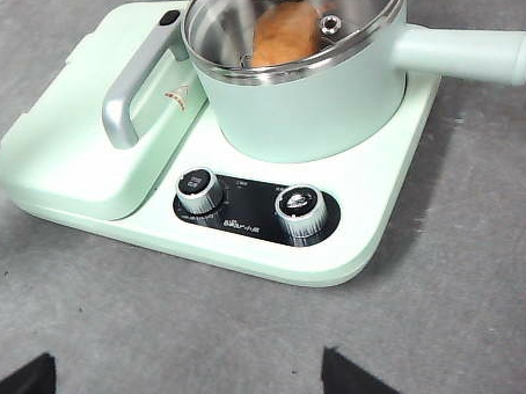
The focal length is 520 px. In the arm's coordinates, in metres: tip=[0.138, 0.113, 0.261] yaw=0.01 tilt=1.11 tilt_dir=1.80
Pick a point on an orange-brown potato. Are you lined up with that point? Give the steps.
Orange-brown potato: pixel (283, 35)
Going straight down, the gripper lands: below the image
Error right in the image ~ 0.030 m
Error up in the image ~ 0.286 m
Image right, in the arm's axes = (cos(yaw), sin(yaw)) = (cos(0.01), sin(0.01)) = (1.000, 0.010)
Image up, in the arm's axes = (-sin(yaw), cos(yaw)) = (-0.010, 1.000)
Move = error right * image right + error up * image up = 0.030 * (1.000, 0.010) + 0.286 * (-0.010, 1.000) = (0.027, 0.286) m
Goal = tip + move = (0.138, 0.113) + (0.027, 0.286) = (0.165, 0.399) m
Distance to move = sqrt(0.027**2 + 0.286**2) = 0.287 m
Lined up (within 0.02 m)? 0.287 >= 0.02, so no
